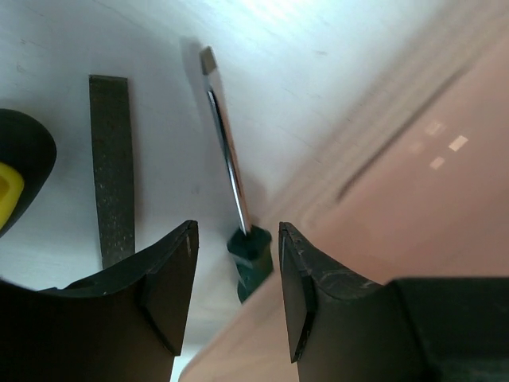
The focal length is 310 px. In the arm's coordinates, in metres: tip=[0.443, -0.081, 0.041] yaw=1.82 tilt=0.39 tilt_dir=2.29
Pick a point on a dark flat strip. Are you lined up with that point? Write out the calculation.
Dark flat strip: at (111, 171)
Going straight down, the gripper lands at: (224, 200)
Error right in the picture ≈ -0.049 m
Error up in the picture ≈ 0.032 m
Picture right, in the arm's axes = (cos(yaw), sin(yaw)) = (cos(1.82), sin(1.82)) = (-0.247, 0.969)
Picture up, in the arm's axes = (-sin(yaw), cos(yaw)) = (-0.969, -0.247)
Move = error right × picture right + error up × picture up = -0.049 × (-0.247, 0.969) + 0.032 × (-0.969, -0.247) = (-0.019, -0.055) m
Target = tip + move = (0.443, -0.081) + (-0.019, -0.055) = (0.424, -0.136) m
Distance to move = √((-0.019)² + (-0.055)²) = 0.058 m
Lined up (within 0.02 m)? 0.058 ≥ 0.02, so no
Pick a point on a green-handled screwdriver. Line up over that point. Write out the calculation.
Green-handled screwdriver: at (248, 259)
Going straight down, the gripper lands at: (224, 200)
Error right in the picture ≈ 0.006 m
Error up in the picture ≈ -0.028 m
Picture right, in the arm's axes = (cos(yaw), sin(yaw)) = (cos(1.82), sin(1.82)) = (-0.247, 0.969)
Picture up, in the arm's axes = (-sin(yaw), cos(yaw)) = (-0.969, -0.247)
Move = error right × picture right + error up × picture up = 0.006 × (-0.247, 0.969) + (-0.028) × (-0.969, -0.247) = (0.026, 0.013) m
Target = tip + move = (0.443, -0.081) + (0.026, 0.013) = (0.469, -0.068) m
Distance to move = √(0.026² + 0.013²) = 0.029 m
Already lined up (within 0.02 m)? 0.029 ≥ 0.02, so no
